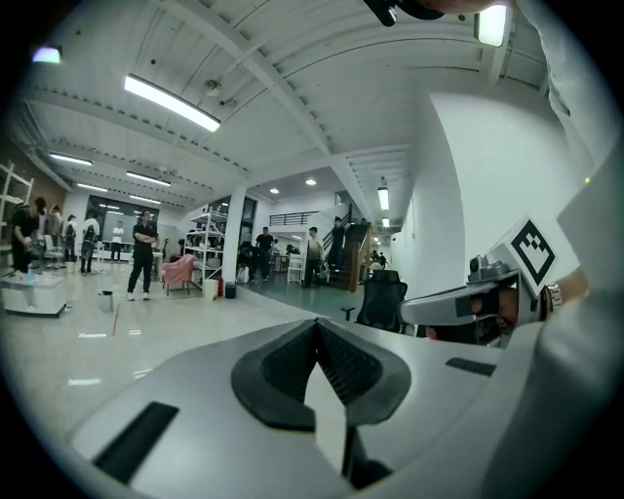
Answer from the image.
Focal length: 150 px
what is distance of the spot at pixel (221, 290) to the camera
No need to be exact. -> 10 ft.
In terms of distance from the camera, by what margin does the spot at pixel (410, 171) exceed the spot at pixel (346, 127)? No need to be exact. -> 2 ft.
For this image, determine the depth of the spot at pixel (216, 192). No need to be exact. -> 13 ft.
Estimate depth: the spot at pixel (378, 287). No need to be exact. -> 5 ft.
